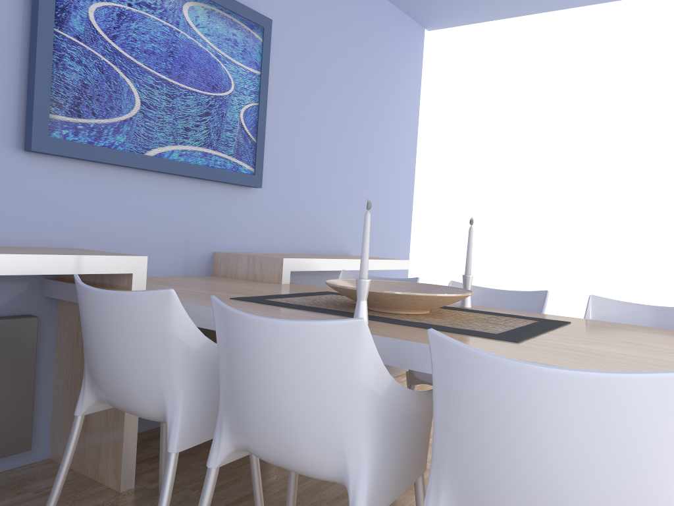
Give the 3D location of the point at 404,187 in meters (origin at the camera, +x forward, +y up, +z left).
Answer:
(4.64, 0.52, -0.54)

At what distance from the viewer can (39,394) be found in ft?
7.47

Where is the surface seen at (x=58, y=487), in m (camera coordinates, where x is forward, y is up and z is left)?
(1.73, -0.69, 0.82)

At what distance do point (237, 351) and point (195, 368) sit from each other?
12.3 inches

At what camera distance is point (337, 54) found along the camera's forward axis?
12.4 ft

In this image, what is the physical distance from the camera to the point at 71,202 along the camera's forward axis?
233 cm

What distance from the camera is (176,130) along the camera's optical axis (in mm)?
2655

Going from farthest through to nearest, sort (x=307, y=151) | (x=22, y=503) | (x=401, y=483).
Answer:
1. (x=307, y=151)
2. (x=22, y=503)
3. (x=401, y=483)

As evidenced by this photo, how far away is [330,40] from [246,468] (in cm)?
260

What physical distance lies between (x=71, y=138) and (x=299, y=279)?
1680 mm

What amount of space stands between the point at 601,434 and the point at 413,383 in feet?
4.86

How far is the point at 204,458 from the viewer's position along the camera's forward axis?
7.98ft

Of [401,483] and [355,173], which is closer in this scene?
[401,483]

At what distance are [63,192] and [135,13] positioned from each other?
31.7 inches

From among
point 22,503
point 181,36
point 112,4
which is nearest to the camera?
point 22,503

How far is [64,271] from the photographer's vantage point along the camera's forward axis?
6.03 ft

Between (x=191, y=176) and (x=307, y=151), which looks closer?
(x=191, y=176)

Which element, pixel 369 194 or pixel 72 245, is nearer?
pixel 72 245

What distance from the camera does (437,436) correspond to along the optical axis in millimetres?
1098

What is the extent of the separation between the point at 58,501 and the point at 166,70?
1.77 m

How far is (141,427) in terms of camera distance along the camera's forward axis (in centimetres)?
269

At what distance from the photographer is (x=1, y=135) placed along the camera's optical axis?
6.87 feet

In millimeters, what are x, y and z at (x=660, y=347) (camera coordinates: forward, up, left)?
(1529, -247, -847)
